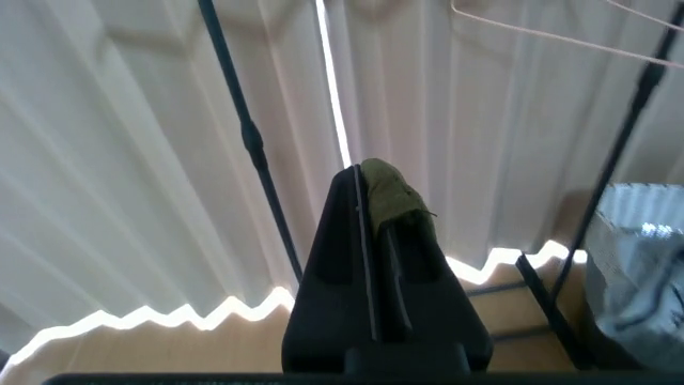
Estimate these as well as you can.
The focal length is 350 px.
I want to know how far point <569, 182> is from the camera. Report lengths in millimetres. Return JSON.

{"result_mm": 1025}

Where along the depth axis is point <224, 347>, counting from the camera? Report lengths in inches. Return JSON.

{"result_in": 48.4}

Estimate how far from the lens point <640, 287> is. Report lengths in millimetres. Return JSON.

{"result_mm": 672}

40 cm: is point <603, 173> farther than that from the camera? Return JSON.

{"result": true}

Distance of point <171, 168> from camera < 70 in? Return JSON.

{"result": true}

